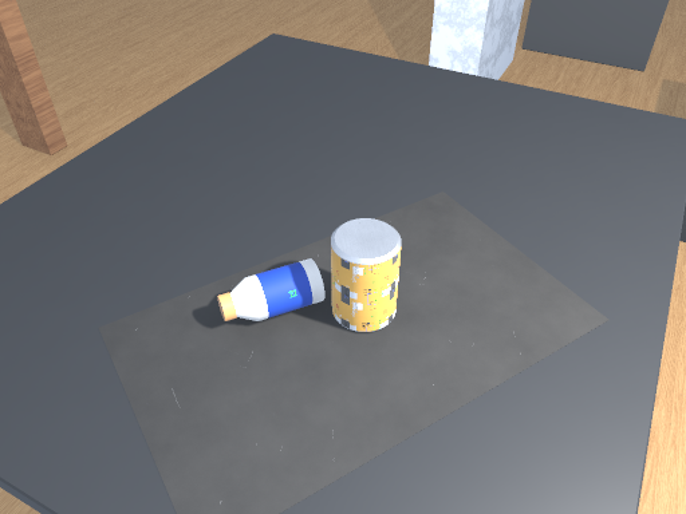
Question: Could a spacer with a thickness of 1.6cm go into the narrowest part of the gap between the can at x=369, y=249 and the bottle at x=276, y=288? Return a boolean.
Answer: false

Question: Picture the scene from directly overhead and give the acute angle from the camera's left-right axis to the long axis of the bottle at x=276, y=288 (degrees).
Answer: 24

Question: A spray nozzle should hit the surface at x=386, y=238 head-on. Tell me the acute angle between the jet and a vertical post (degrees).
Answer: 0

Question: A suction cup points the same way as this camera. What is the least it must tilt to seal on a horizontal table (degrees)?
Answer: 48

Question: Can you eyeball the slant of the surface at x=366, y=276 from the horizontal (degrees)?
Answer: 90

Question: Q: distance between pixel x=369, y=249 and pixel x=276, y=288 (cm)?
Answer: 11.8

